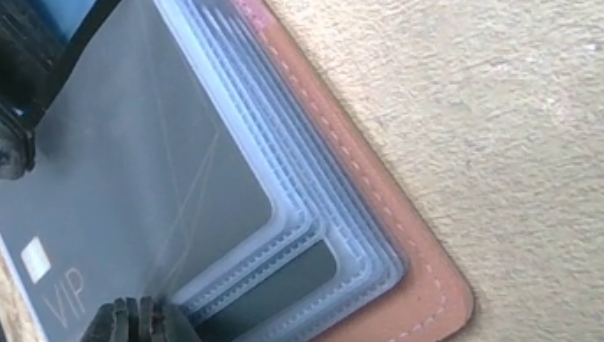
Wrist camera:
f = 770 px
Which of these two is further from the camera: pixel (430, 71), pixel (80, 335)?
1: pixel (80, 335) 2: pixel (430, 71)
1
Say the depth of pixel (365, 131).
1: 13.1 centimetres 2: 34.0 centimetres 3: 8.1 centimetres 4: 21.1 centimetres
1
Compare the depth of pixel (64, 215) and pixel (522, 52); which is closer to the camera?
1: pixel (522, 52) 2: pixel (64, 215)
1
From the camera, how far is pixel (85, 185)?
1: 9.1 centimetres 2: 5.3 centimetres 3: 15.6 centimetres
3
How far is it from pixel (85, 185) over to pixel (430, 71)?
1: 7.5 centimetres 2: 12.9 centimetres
1
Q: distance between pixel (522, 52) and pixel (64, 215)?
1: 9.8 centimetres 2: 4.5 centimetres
1
